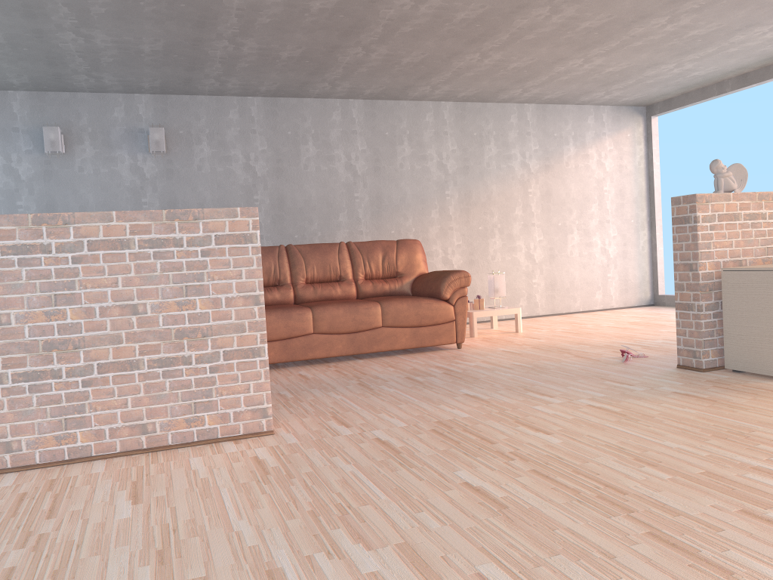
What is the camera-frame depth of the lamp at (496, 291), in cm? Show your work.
Opposite edges: (498, 272), (499, 307)
Actual size across the line of sight: about 34.5 cm
Size in the image = sqrt((499 - 498)^2 + (307 - 272)^2) = 35 px
Focal length: about 670 px
Depth = focal length * actual size / size in the image = 670 * 34.5 / 35 = 660.4 cm
